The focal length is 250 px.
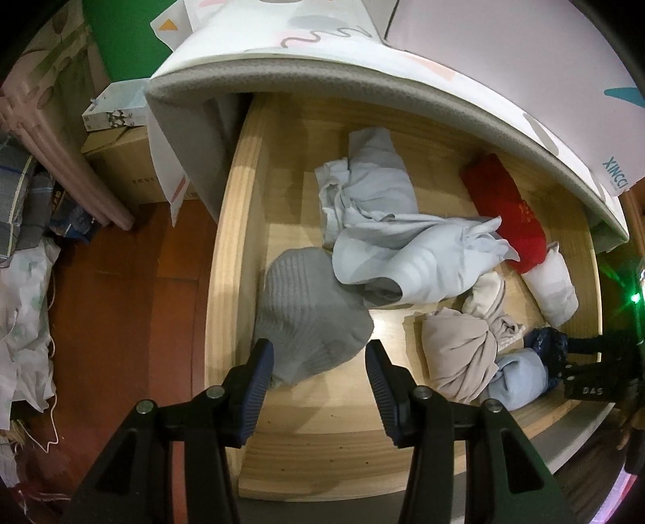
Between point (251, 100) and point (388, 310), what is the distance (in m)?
0.198

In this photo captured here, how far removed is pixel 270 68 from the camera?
0.067 m

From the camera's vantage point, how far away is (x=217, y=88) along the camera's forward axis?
7.3 cm

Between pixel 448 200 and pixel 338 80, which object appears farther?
pixel 448 200

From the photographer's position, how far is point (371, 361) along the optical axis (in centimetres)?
10.7

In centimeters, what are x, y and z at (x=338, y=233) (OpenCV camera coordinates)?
(1.4, -3.1, 17.6)

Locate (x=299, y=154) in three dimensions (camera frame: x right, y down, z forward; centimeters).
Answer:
(-1.8, -11.7, 21.6)

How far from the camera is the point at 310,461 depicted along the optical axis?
0.400ft

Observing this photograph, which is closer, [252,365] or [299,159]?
[252,365]

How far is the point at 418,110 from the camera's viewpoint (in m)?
0.081

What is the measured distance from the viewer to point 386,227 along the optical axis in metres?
0.148

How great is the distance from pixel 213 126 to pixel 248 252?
79 mm

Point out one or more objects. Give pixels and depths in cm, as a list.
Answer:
- wooden drawer (238, 202): 12.1 cm
- padded white mattress (363, 81): 7.1 cm

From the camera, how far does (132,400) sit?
414mm

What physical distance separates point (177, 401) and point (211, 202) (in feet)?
1.584

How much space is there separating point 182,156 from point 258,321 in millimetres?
115

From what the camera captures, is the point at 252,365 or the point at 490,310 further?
the point at 490,310

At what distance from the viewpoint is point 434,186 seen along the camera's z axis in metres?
0.228
